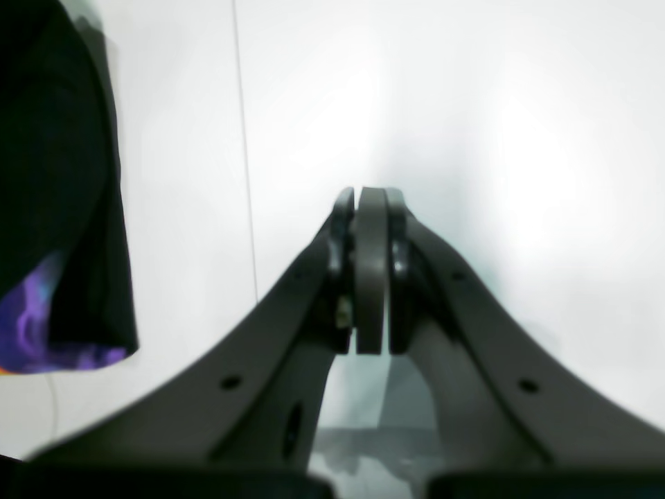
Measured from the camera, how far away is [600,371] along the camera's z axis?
155 millimetres

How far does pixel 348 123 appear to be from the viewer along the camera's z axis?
187 mm

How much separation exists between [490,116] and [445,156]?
0.088 ft

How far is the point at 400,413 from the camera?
0.612 ft

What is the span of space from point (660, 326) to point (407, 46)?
0.554ft

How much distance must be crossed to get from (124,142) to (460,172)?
18.7 cm

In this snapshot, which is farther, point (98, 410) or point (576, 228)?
point (98, 410)

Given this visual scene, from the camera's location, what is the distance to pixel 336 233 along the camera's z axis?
0.098 m

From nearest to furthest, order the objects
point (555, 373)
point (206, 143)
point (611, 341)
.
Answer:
point (555, 373) < point (611, 341) < point (206, 143)

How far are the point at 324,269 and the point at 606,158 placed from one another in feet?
0.465

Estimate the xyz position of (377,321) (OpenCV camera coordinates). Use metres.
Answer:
(0.011, 0.018, 0.093)

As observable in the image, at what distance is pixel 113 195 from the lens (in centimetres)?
23.1

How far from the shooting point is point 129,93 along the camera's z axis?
22.7 cm

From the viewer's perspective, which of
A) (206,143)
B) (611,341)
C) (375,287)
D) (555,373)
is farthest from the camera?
(206,143)

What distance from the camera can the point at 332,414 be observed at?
7.80 inches

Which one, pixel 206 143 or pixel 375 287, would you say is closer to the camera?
pixel 375 287

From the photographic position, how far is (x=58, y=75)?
0.222m

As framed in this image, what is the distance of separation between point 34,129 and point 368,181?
0.608 ft

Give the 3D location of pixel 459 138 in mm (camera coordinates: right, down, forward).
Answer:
(59, -51, 170)

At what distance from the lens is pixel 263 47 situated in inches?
7.82

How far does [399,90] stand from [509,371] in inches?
6.03

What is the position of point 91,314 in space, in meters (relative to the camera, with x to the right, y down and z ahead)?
(-0.136, 0.037, 0.234)

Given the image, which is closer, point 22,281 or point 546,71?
point 546,71
